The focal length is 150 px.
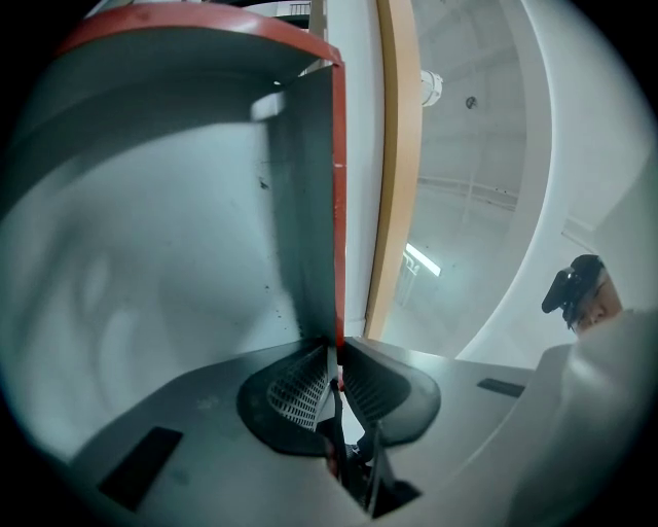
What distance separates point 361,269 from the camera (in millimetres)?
179

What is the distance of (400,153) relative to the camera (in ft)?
0.360

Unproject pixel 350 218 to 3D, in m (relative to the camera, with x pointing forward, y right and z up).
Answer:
(0.148, 0.017, 0.043)

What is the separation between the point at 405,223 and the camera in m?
0.145

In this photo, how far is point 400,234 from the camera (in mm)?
150

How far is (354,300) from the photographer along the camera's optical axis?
206mm

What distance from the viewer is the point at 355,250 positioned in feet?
0.547

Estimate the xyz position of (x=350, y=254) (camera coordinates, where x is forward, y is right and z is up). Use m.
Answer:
(0.169, 0.019, 0.009)

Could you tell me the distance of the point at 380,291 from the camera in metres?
0.189

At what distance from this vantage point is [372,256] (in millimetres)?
169

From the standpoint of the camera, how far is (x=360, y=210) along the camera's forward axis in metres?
0.144

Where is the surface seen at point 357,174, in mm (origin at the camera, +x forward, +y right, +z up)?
(126, 21, 78)

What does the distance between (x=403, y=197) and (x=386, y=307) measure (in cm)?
15.0
